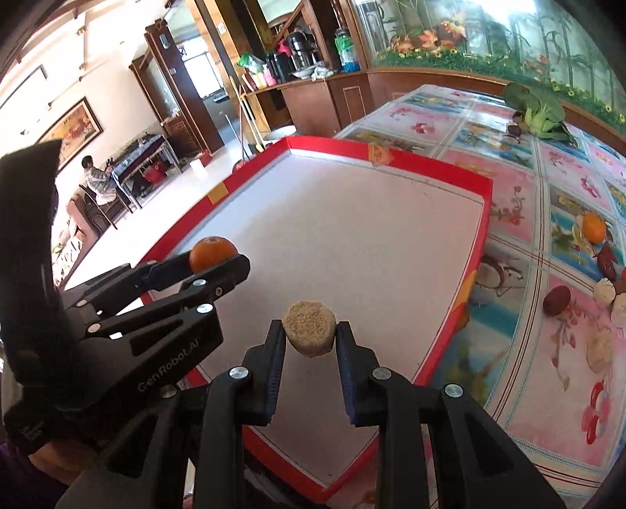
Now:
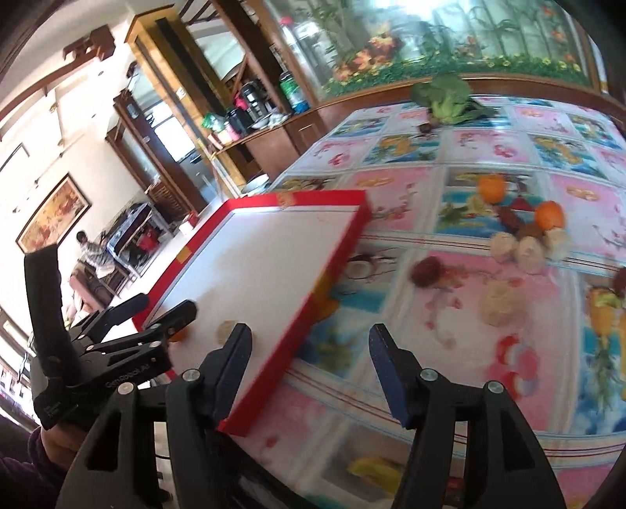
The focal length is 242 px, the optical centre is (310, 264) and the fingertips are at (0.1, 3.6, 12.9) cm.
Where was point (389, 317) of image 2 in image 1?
[521, 345]
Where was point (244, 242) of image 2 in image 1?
[315, 195]
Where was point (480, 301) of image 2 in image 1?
[588, 343]
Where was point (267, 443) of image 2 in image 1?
[364, 498]
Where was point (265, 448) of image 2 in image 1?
[362, 503]
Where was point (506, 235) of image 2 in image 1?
[609, 283]
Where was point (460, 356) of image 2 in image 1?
[570, 397]
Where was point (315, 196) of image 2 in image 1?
[422, 163]
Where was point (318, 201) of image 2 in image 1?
[424, 170]
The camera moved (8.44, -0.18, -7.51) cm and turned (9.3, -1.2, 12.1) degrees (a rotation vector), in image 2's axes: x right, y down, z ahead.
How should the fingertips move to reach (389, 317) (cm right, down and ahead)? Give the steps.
Match in image 1: (521, 345)
Lens distortion: too large to triangulate
Depth by eye ≈ 16.4 cm
Right of the camera ≈ 5.7 cm
Down from the camera ≈ 3.8 cm
Offset = (right, down, depth) − fingertips = (5.7, 3.8, 16.4) − (0.1, 3.6, 12.9) = (5.6, 0.2, 3.5) cm
Between the fingers? no
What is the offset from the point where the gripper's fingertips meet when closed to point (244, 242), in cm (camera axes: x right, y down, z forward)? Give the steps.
Match in image 1: (315, 195)
Lens distortion: small
Corrected for the turn = (315, 195) rotated by (-9.3, 1.2, -12.1) degrees = (310, 236)
Parallax in x = 310 − 244 = 66 px
Pixels from centre = 310 − 310 = 0 px
Depth = (focal length × move right − pixels from centre × move ahead) / parallax = (242 × 8.44 − 0 × (-7.51)) / 66 = (2042.48 − 0) / 66 = 2042.48 / 66 = 30.9 cm
Right of the camera ≈ -8.7 cm
Down from the camera ≈ -2.9 cm
Offset = (right, down, depth) − fingertips = (-8.7, -2.9, 30.9) − (0.1, 3.6, 12.9) = (-8.8, -6.5, 18.0) cm
Between the fingers? no
